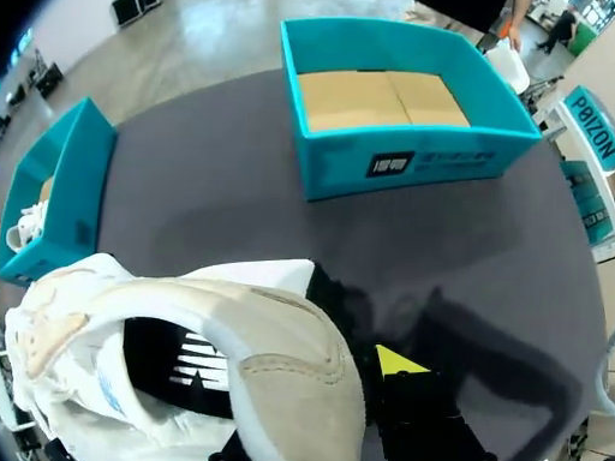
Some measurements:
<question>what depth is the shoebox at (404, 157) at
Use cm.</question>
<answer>28.9</answer>
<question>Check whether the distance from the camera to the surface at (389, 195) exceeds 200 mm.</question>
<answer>Yes</answer>
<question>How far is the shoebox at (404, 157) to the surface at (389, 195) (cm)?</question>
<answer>8.5</answer>
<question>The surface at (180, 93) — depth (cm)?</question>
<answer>46.3</answer>
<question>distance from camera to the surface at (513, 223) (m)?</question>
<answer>0.348</answer>
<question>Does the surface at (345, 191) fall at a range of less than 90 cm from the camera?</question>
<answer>Yes</answer>
